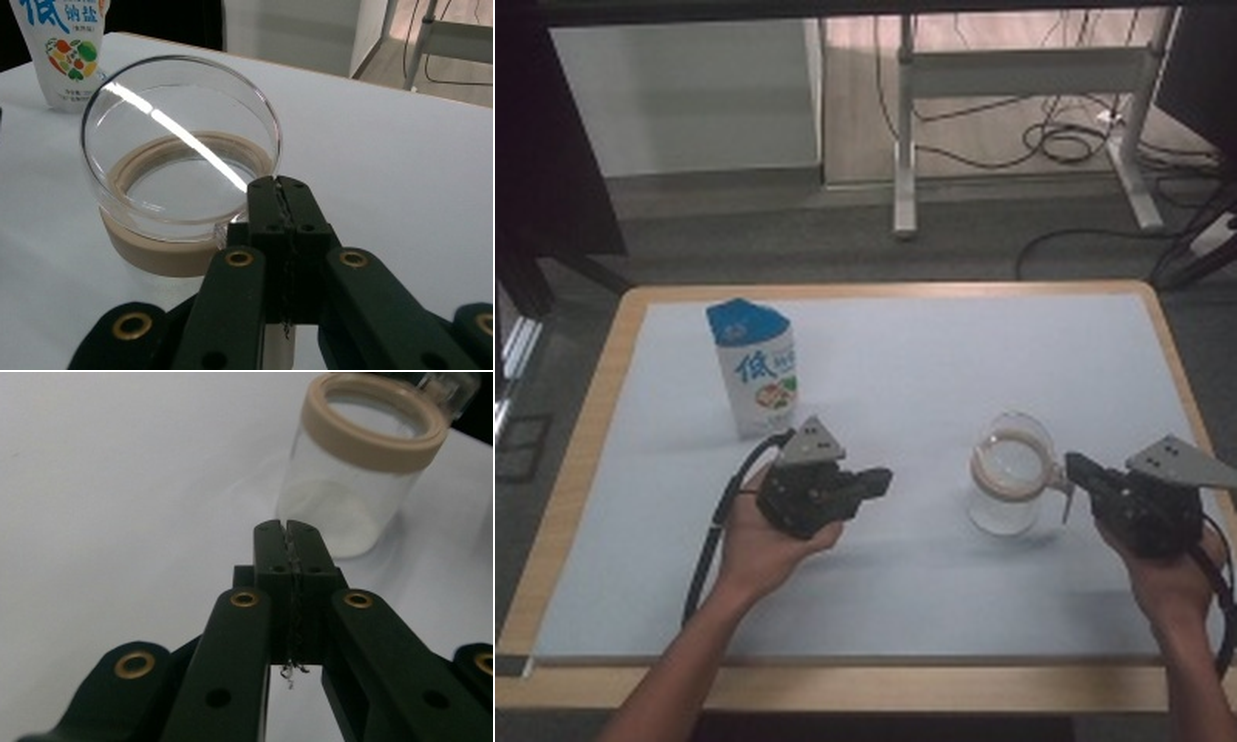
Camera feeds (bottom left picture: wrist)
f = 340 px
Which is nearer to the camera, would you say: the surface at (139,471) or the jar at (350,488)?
It looks like the jar at (350,488) is nearer.
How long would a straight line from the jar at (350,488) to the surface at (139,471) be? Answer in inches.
About 6.5 inches.
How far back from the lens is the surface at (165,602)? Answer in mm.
Estimated at 198 millimeters.
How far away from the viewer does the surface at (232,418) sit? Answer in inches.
It's 13.0 inches away.
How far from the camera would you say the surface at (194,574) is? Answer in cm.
It's 21.2 centimeters away.
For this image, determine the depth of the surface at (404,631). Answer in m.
Roughly 0.066 meters.
